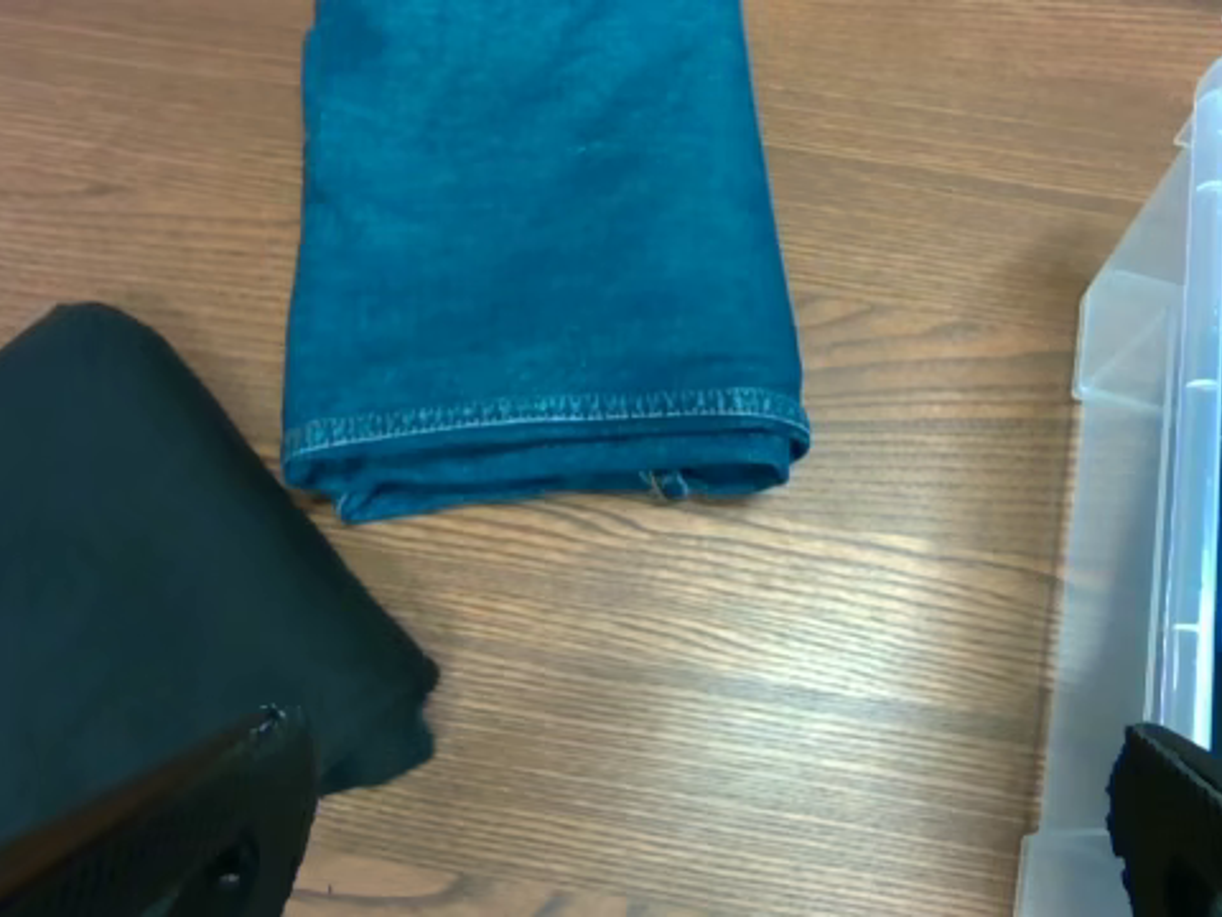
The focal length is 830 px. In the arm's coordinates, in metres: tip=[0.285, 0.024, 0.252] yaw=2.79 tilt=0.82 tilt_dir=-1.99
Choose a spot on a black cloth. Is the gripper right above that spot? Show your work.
Black cloth: at (100, 561)
Where the gripper would land: (662, 769)
Offset right in the picture ≈ -0.216 m
Offset up in the picture ≈ 0.071 m
Picture right, in the arm's axes = (cos(yaw), sin(yaw)) = (cos(2.79), sin(2.79)) = (-0.939, 0.344)
Picture up, in the arm's axes = (-sin(yaw), cos(yaw)) = (-0.344, -0.939)
Move = offset right * picture right + offset up * picture up = -0.216 * (-0.939, 0.344) + 0.071 * (-0.344, -0.939) = (0.178, -0.141) m
Target = tip + move = (0.285, 0.024) + (0.178, -0.141) = (0.463, -0.117) m
Length of the move = sqrt(0.178^2 + (-0.141)^2) = 0.227 m
Lined up (within 0.02 m)? 0.227 >= 0.02, so no
